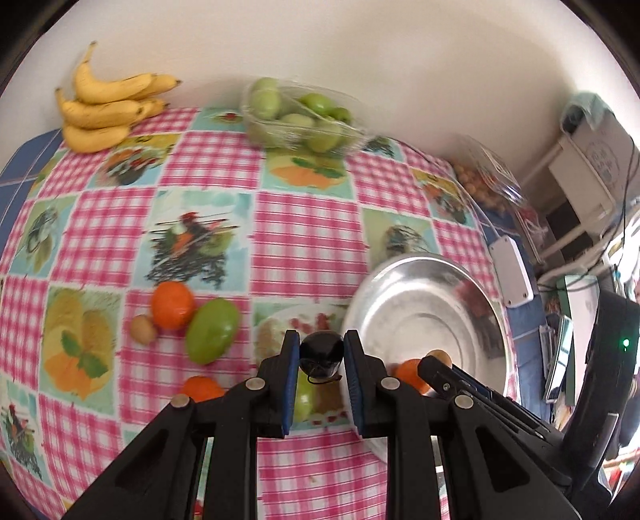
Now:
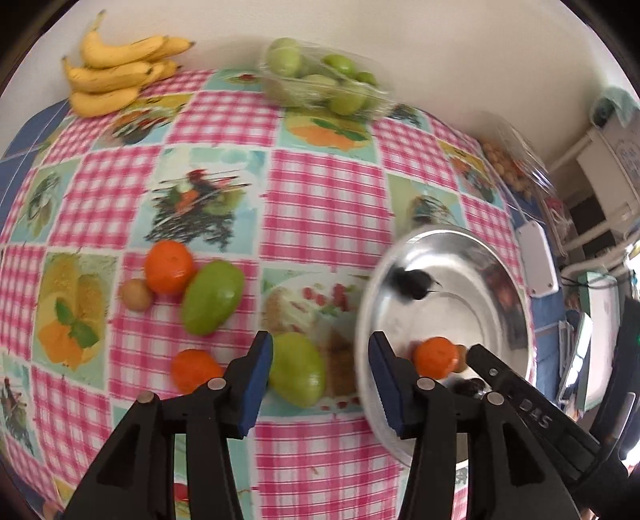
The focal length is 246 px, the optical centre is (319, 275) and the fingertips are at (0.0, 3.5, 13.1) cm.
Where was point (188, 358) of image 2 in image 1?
[194, 384]
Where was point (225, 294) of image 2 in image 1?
[224, 327]
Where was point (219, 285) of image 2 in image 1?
[219, 320]
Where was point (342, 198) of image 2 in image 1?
[321, 235]
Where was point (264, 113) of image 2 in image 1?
[248, 155]
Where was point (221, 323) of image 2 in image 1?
[222, 353]
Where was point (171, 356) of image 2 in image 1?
[177, 383]
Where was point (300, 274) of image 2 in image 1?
[287, 306]
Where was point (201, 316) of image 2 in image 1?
[204, 347]
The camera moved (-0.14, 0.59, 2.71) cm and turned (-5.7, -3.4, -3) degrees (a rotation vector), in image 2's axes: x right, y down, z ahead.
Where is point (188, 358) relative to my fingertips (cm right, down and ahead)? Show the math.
In image 1: (194, 384)
Lens distortion: too large to triangulate
Depth: about 13.1 cm
Right of the camera: about -8.1 cm
Down from the camera: about 5.2 cm
From the fingertips = (right, down, depth) - fingertips = (-8.1, 5.2, 13.1) - (0.0, 3.5, 13.1) = (-8.1, 1.7, 0.0) cm
If I closed now, would that point be between the fingertips? no
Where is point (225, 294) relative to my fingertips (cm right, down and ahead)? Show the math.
In image 1: (224, 327)
Lens distortion: too large to triangulate
Depth: about 14.8 cm
Right of the camera: about -5.9 cm
Down from the camera: about 1.2 cm
From the fingertips = (right, down, depth) - fingertips = (-5.9, 1.2, 14.8) - (0.0, 3.5, 13.1) = (-5.9, -2.3, 1.7) cm
If I closed now, would that point be between the fingertips? no
